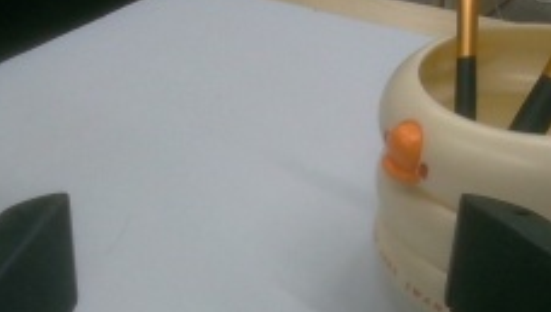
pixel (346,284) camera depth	25.5 cm
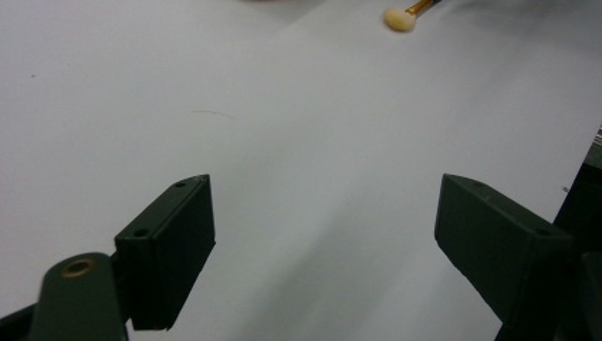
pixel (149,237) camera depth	6.5 cm
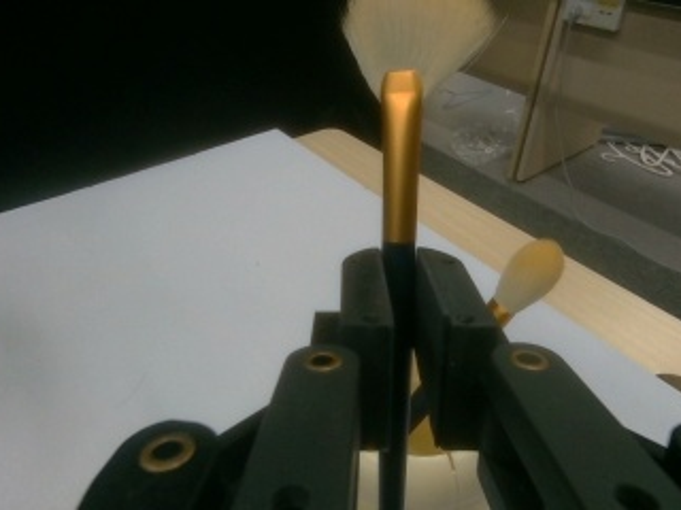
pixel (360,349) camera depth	7.6 cm
